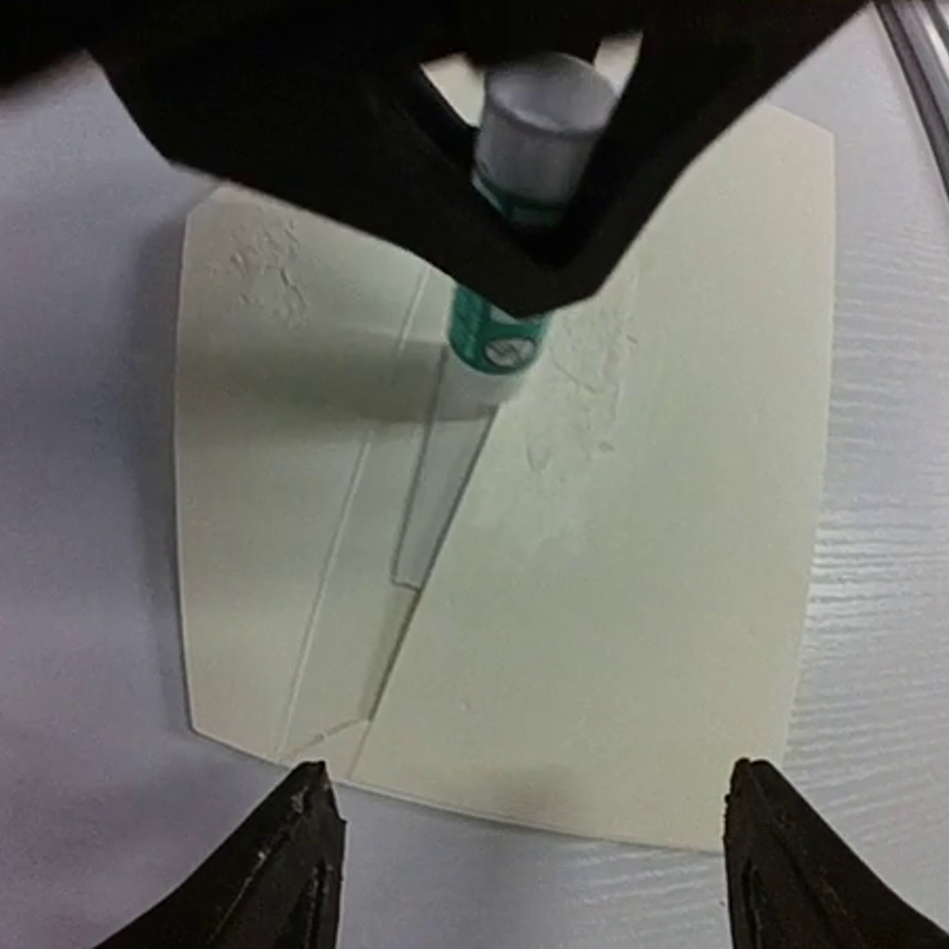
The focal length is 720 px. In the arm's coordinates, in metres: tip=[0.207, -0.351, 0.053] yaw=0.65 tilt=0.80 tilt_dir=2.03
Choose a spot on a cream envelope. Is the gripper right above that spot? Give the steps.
Cream envelope: at (593, 652)
Where the gripper would land: (494, 764)
Error right in the picture ≈ 0.022 m
Error up in the picture ≈ 0.024 m
Picture right, in the arm's axes = (cos(yaw), sin(yaw)) = (cos(0.65), sin(0.65)) = (0.796, 0.605)
Picture up, in the arm's axes = (-sin(yaw), cos(yaw)) = (-0.605, 0.796)
Move = error right × picture right + error up × picture up = 0.022 × (0.796, 0.605) + 0.024 × (-0.605, 0.796) = (0.003, 0.032) m
New position = tip + move = (0.207, -0.351) + (0.003, 0.032) = (0.210, -0.319) m
Length of the move = √(0.003² + 0.032²) = 0.032 m
Lined up (within 0.02 m)? 0.032 ≥ 0.02, so no
